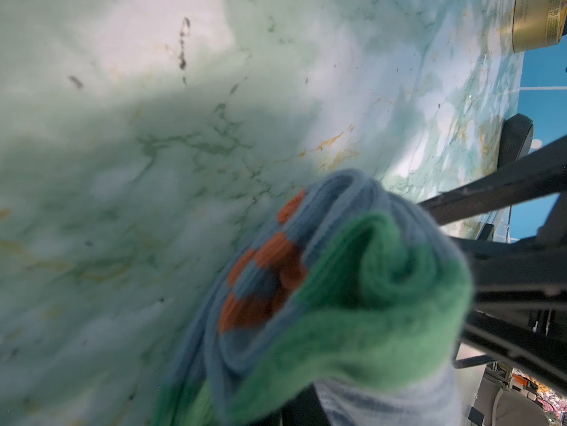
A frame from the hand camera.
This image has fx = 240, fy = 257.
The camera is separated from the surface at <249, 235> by 3.3 inches.
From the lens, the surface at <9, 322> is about 1.9 inches away.
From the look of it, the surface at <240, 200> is 3.1 inches from the camera.
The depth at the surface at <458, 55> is 7.3 inches.
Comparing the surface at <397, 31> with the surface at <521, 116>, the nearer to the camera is the surface at <397, 31>.
